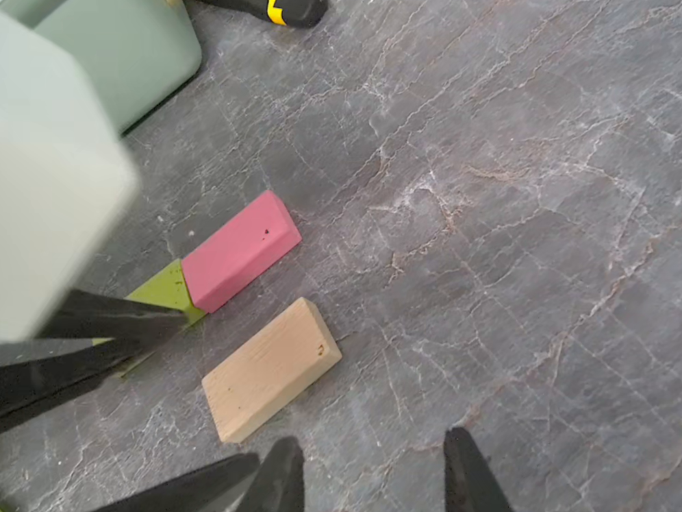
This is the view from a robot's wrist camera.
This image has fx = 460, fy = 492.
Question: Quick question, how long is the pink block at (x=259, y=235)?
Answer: 6.3 cm

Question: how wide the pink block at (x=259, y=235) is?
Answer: 3.1 cm

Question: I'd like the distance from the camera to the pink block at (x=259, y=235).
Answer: 23.0 cm

